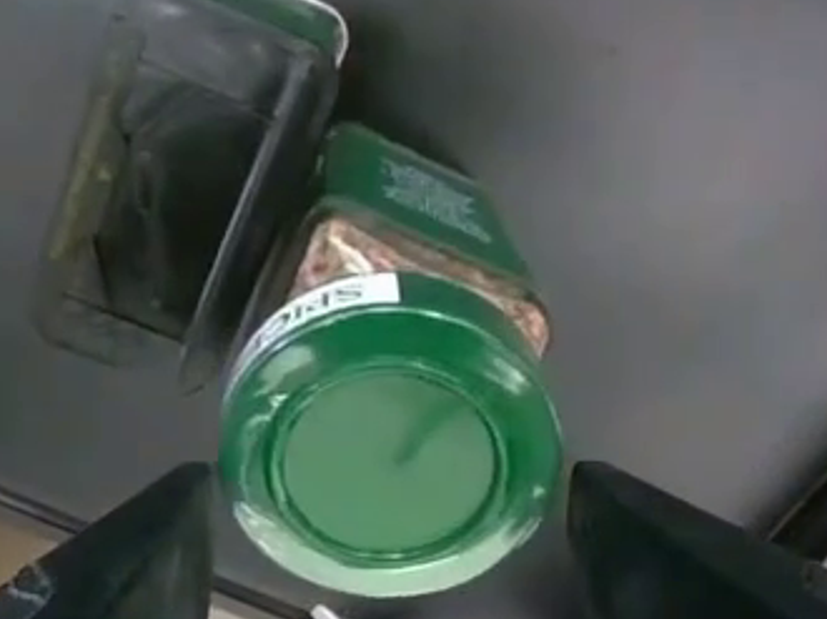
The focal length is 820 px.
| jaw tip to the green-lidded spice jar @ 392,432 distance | 15 millimeters. |
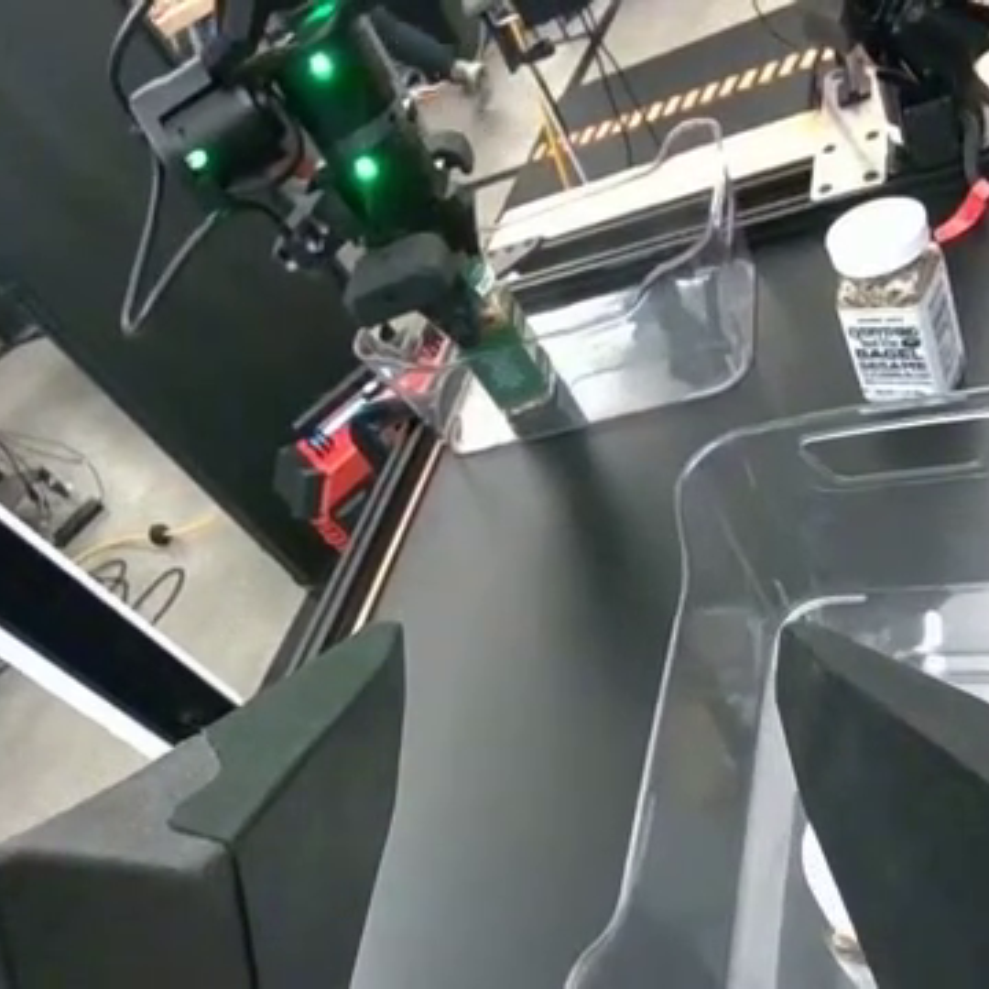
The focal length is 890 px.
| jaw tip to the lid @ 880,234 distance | 374 millimeters. |
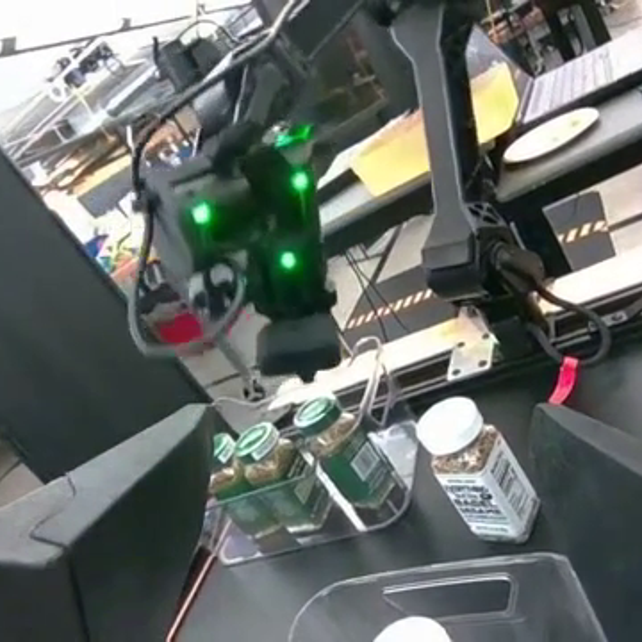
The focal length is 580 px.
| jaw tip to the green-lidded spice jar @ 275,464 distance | 447 millimeters. |
